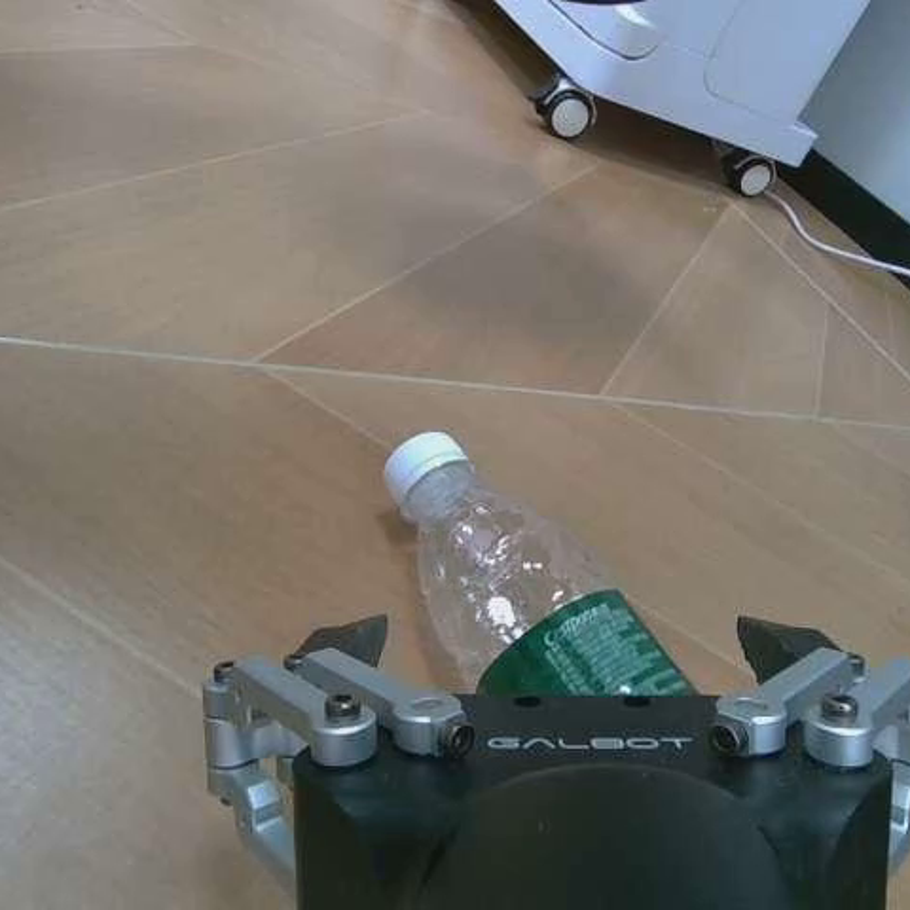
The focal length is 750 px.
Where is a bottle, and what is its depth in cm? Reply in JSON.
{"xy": [529, 617], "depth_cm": 22.6}
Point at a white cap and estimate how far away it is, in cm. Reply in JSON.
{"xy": [425, 454], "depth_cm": 27.0}
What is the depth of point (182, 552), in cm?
25.7
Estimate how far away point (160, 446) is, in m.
0.287
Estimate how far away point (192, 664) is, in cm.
23.0
